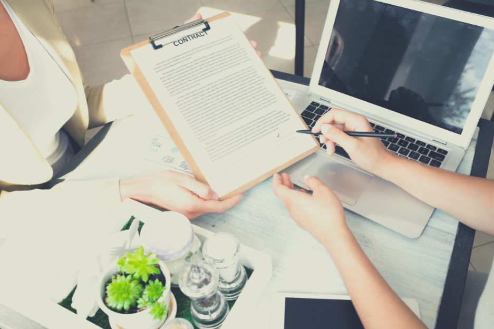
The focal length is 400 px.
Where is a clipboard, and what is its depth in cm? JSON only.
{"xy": [164, 116], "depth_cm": 64.3}
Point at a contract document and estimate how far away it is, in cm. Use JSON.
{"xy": [220, 106], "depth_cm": 66.6}
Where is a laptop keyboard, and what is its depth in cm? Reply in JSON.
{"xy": [391, 144], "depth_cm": 71.7}
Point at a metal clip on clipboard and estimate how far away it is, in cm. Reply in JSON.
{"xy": [176, 31], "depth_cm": 69.0}
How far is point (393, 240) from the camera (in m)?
0.605
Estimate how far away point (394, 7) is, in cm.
65.5
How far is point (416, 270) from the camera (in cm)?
57.5
